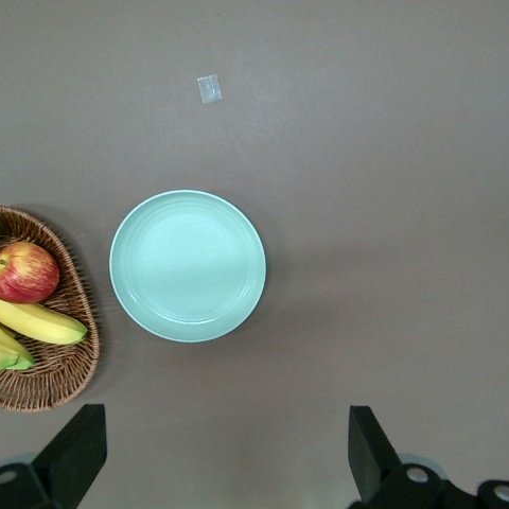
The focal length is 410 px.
Q1. In which lateral direction, left or right, does the small pale scrap at (210, 89) sit relative to the gripper? Format: JSON
A1. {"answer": "left"}

Q2. vertical offset, wrist-cam image, gripper line to the small pale scrap at (210, 89)
(in mm) Format: JSON Use signs: + is up.
A2. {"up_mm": 239}

Q3. Along the tool's pointing axis, how far past the tip is the small pale scrap at (210, 89) in mm? Format: JSON
A3. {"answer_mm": 358}

